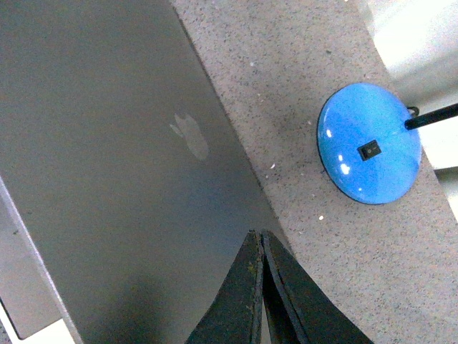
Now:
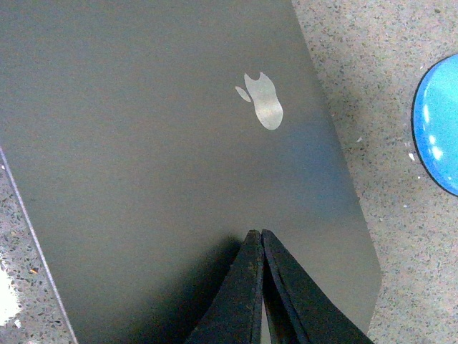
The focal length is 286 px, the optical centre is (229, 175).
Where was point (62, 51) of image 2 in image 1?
out of view
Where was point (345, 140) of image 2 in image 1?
[259, 168]
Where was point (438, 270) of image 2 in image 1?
[356, 270]
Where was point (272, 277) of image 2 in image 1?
on the gripper
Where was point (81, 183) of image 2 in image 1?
out of view
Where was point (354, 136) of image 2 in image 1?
[268, 164]
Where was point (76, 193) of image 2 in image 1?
out of view
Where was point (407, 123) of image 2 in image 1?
[314, 147]
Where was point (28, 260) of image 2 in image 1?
out of view
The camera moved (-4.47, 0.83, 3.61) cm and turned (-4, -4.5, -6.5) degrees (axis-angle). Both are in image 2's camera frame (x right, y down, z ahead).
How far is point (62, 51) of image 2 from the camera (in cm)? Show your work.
Match in image 1: out of view, so can't triangulate
Depth ≈ 6.8 cm
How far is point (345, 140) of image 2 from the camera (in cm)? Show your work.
Match in image 1: (259, 168)
Lens distortion: small
Corrected for the turn = (259, 168) rotated by (4, 4.5, 6.5) degrees = (284, 153)
Disparity in x = 284 − 345 = -61 px
Pixels from centre = 284 − 229 = 55 px
Depth = (focal length × move right − pixels from centre × move ahead) / disparity = (286 × (-4.47) − 55 × 3.61) / (-61) = (-1278.42 − 198.55) / (-61) = -1476.97 / (-61) = 24.2 cm
